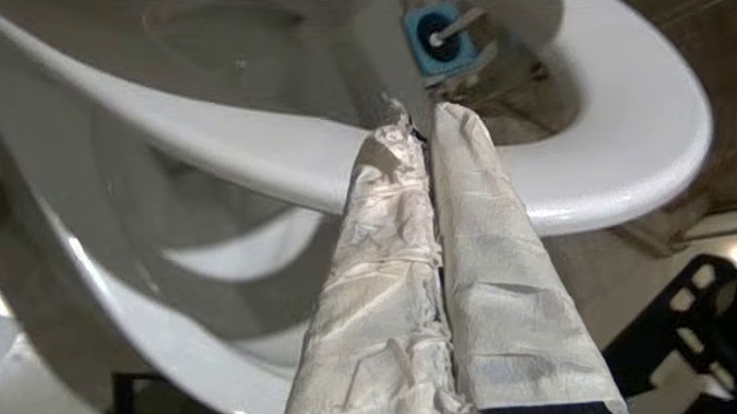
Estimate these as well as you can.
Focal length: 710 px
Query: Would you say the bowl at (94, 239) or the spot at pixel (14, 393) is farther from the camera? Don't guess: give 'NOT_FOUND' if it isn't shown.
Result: spot at pixel (14, 393)
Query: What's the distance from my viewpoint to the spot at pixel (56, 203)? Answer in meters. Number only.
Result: 0.503
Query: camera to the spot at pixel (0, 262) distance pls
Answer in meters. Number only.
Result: 0.877
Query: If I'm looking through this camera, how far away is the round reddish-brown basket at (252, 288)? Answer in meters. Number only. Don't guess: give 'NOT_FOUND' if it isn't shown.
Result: NOT_FOUND
